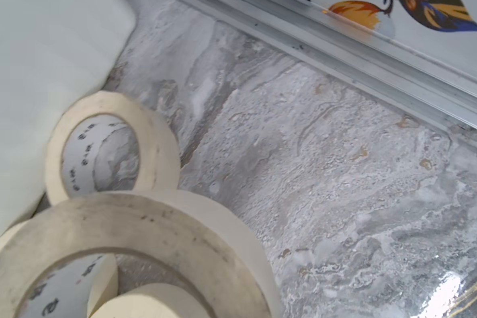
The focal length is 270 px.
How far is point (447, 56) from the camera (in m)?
0.239
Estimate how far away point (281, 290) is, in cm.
22.4
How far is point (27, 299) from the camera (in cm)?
9.0
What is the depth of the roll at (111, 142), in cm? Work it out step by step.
Real size ≈ 11.4 cm
Edges: (47, 152), (173, 134)
Size in pixels = √((173 - 47)² + (152 - 134)²) = 127 px
Distance from the camera = focal length · real size / size in pixels = 270 · 11.4 / 127 = 24.2 cm
